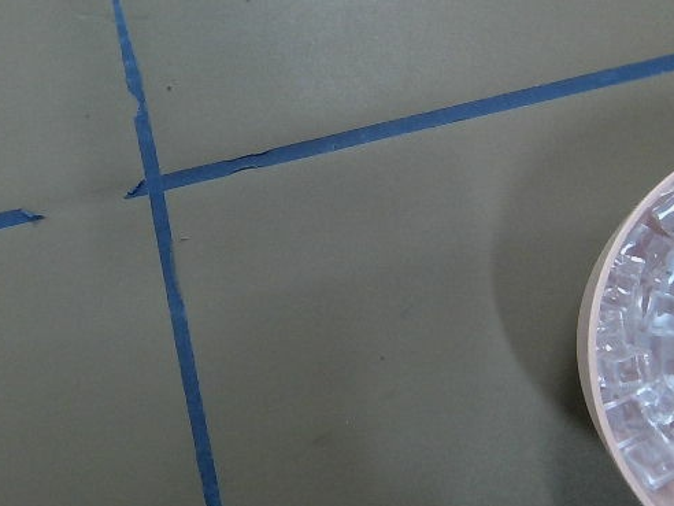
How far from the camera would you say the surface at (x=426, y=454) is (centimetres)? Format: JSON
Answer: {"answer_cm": 37.0}
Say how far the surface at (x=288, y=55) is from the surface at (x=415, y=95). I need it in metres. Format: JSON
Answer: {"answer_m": 0.082}
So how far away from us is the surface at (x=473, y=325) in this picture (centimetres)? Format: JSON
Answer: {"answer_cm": 37.4}
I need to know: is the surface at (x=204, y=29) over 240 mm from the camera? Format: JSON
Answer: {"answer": true}
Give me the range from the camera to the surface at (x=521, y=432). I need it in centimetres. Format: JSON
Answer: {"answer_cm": 36.8}
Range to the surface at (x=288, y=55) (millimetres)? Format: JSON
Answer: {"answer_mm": 391}
